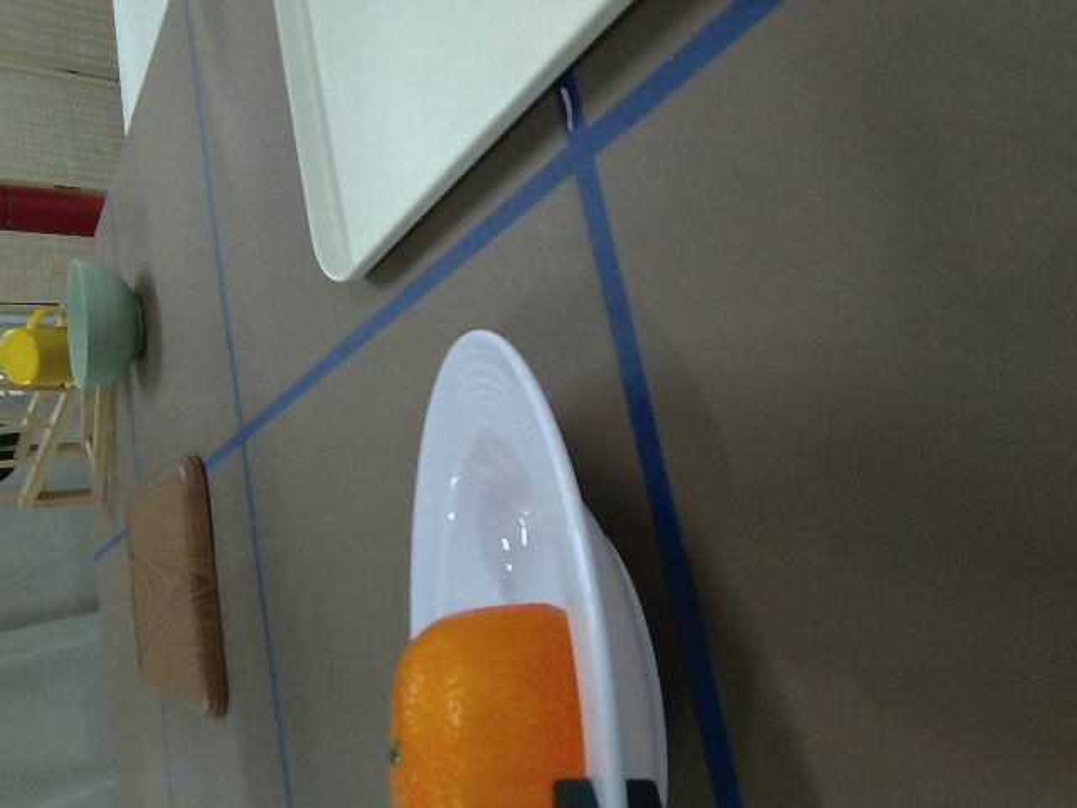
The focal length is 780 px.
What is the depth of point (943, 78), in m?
0.162
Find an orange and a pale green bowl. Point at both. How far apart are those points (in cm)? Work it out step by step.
Orange: at (488, 728), depth ≈ 17.1 cm
Pale green bowl: at (106, 329), depth ≈ 77.5 cm
Offset in the image plane ≈ 44.5 cm
Depth offset = 77.5 - 17.1 = 60.4 cm
Distance = √(offset in the image plane² + depth offset²) = √(44.5² + 60.4²) = 75.0 cm
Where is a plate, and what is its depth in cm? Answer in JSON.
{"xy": [507, 534], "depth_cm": 27.0}
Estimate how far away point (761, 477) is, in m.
0.202
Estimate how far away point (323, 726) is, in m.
0.463
